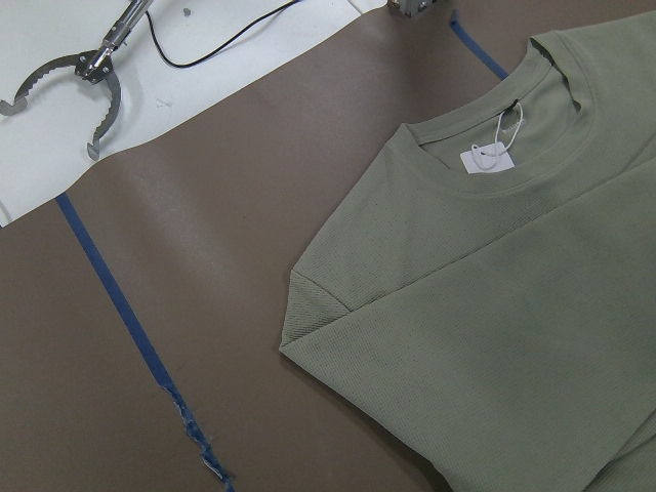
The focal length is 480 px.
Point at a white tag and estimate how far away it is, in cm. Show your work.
Location: (490, 154)
Edge pixels: (465, 166), (508, 153)
Span in pixels = sqrt((508 - 465)**2 + (166 - 153)**2) = 45 px
Actual span ~ 4.1 cm
Distance = focal length * actual span / span in pixels = 480 * 4.1 / 45 = 43.7 cm
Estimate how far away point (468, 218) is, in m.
0.40
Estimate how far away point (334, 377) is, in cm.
35.5
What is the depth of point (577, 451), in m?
0.33
